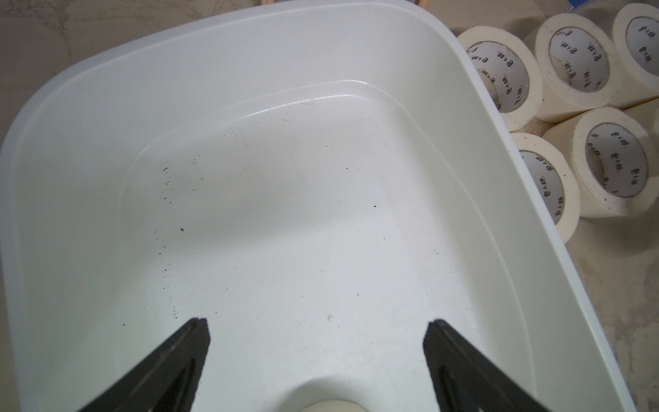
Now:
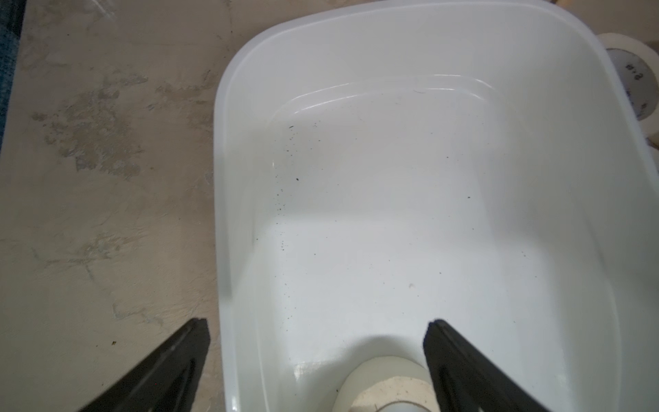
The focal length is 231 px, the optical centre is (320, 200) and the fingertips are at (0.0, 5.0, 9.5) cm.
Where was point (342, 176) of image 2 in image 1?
[236, 214]
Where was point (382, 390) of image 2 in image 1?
out of view
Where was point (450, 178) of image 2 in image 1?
[354, 190]
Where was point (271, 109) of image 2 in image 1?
[125, 156]
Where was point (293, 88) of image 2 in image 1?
[150, 127]
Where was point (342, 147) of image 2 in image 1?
[231, 181]
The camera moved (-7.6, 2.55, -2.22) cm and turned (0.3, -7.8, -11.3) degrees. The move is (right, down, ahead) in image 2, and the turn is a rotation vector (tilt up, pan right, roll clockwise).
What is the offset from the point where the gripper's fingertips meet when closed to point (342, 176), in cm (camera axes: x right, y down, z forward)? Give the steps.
In image 1: (236, 214)
Lens distortion: small
Without the rotation = (236, 214) rotated by (-0.3, 7.8, 11.3) degrees = (269, 202)
Parallax in x = 269 - 342 = -73 px
Pixels from centre = 269 - 320 = -51 px
Depth = (focal length * move right - pixels from centre * move ahead) / parallax = (231 * (-7.6) - (-51) * (-2.22)) / (-73) = (-1755.6 - 113.22) / (-73) = -1868.82 / (-73) = 25.6 cm
Right of the camera: about 2.5 cm
Down from the camera: about -2.4 cm
From the fingertips = (right, down, depth) - fingertips = (2.5, -2.4, 25.6) - (0.0, 5.0, 9.5) = (2.5, -7.4, 16.1) cm
Would closing now pinch that exact spot? no
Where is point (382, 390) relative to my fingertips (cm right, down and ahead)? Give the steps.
In image 1: out of view, so can't triangulate
Depth by eye: about 19.3 cm
Right of the camera: about 5.3 cm
Down from the camera: about 15.0 cm
From the fingertips = (right, down, depth) - fingertips = (5.3, 15.0, 19.3) - (0.0, 5.0, 9.5) = (5.3, 10.0, 9.8) cm
Would closing now pinch that exact spot? no
